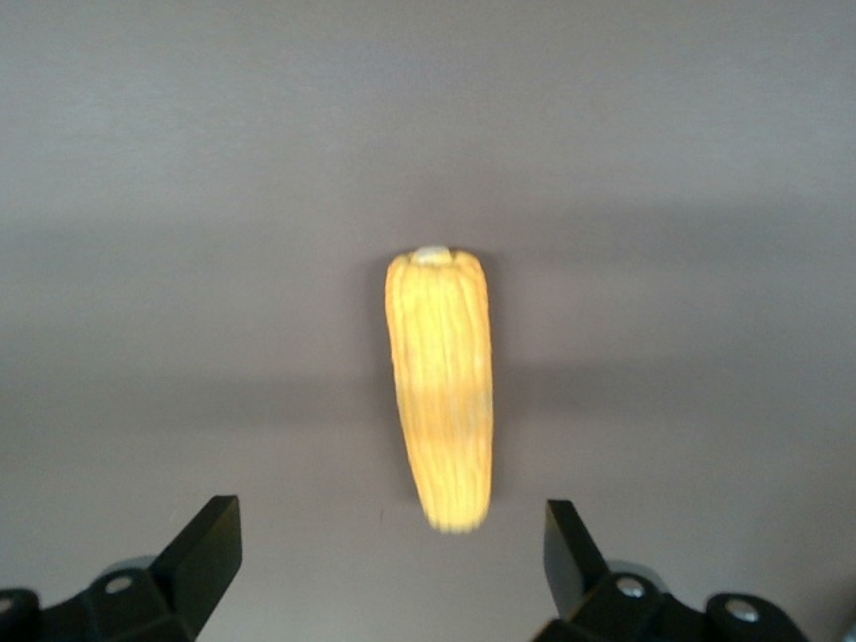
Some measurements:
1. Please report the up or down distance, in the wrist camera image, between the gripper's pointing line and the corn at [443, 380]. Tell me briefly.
The corn at [443, 380] is 0.9 inches up.
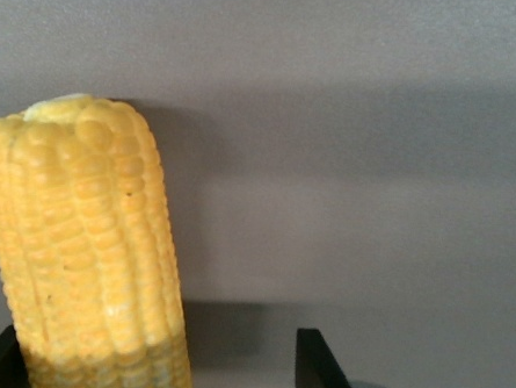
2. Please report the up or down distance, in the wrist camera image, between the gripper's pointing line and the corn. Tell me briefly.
The corn is 1.8 inches up.
